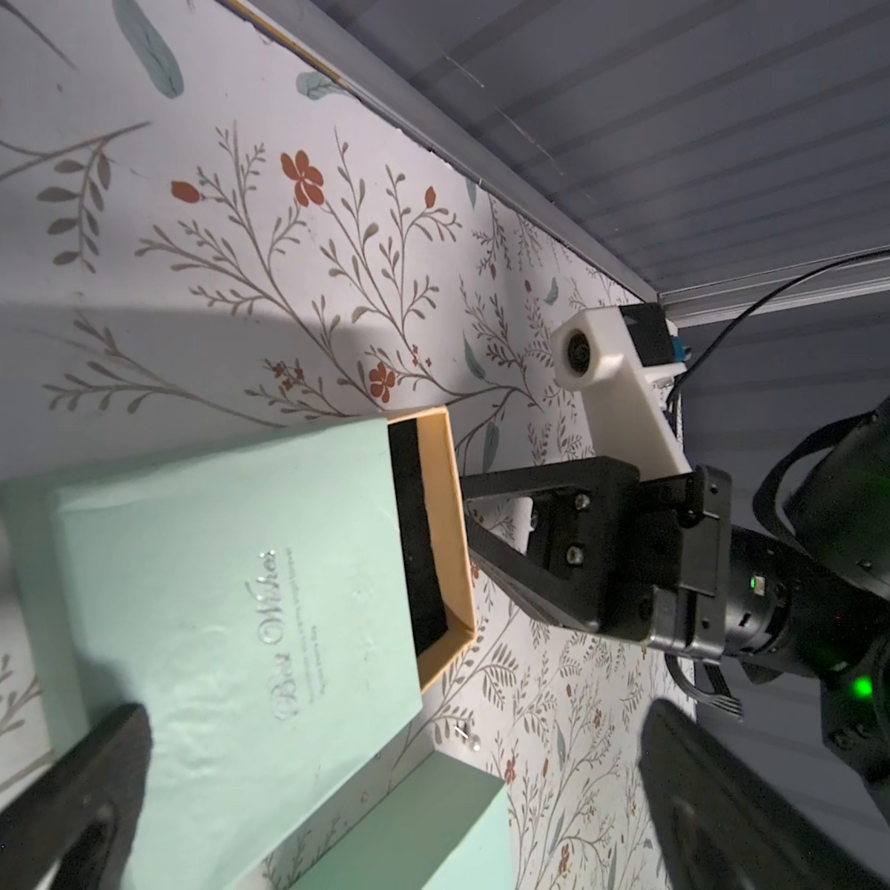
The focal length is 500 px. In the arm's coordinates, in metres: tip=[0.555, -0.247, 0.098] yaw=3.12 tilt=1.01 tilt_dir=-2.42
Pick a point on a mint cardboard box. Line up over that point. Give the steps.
Mint cardboard box: at (433, 839)
Spot straight below the gripper: (266, 683)
Error right in the picture ≈ 0.079 m
Error up in the picture ≈ -0.068 m
Picture right, in the arm's axes = (cos(yaw), sin(yaw)) = (cos(3.12), sin(3.12)) = (-1.000, 0.022)
Picture up, in the arm's axes = (-sin(yaw), cos(yaw)) = (-0.022, -1.000)
Move = error right × picture right + error up × picture up = 0.079 × (-1.000, 0.022) + (-0.068) × (-0.022, -1.000) = (-0.078, 0.070) m
Target = tip + move = (0.555, -0.247) + (-0.078, 0.070) = (0.477, -0.177) m
Distance to move = √((-0.078)² + 0.070²) = 0.105 m
Lined up before moving (within 0.02 m)? 0.105 ≥ 0.02, so no
